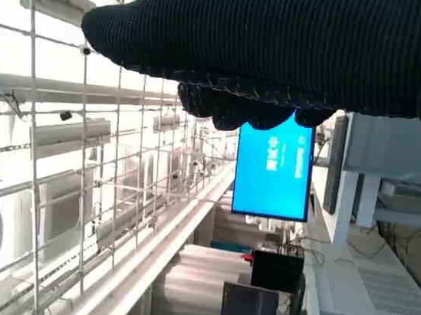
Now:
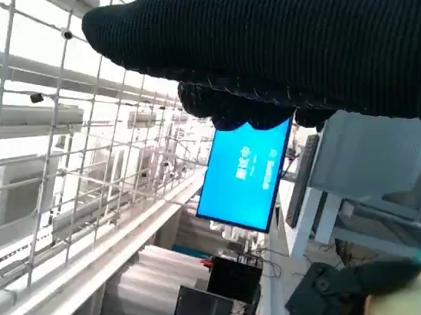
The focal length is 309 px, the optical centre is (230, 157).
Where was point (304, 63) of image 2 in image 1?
on the gripper
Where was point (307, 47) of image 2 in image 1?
on the gripper
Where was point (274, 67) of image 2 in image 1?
on the gripper
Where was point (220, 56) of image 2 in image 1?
on the gripper
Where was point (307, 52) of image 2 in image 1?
on the gripper
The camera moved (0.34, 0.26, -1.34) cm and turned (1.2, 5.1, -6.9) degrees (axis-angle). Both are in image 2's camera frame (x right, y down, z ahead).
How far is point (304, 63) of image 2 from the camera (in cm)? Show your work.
Match in image 1: it moves with the camera, so can't triangulate
Estimated depth ≈ 6.4 cm
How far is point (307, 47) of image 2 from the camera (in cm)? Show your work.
Match in image 1: it moves with the camera, so can't triangulate
Estimated depth ≈ 6.3 cm
